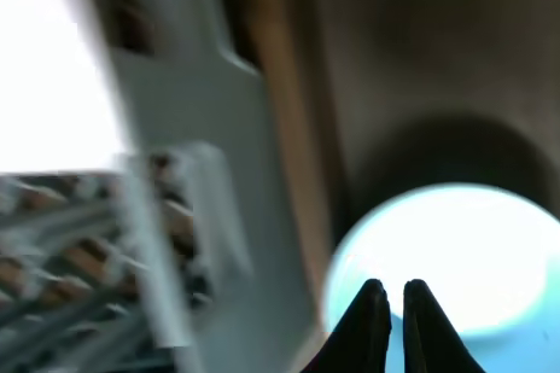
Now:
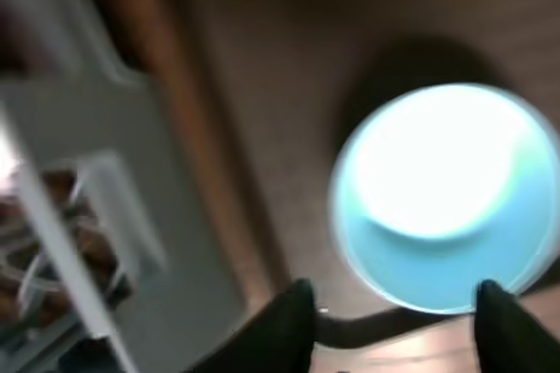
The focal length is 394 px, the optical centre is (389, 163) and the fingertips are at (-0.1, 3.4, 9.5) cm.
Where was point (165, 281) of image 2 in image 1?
[246, 291]
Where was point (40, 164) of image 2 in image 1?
[147, 152]
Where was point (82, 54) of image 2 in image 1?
[200, 36]
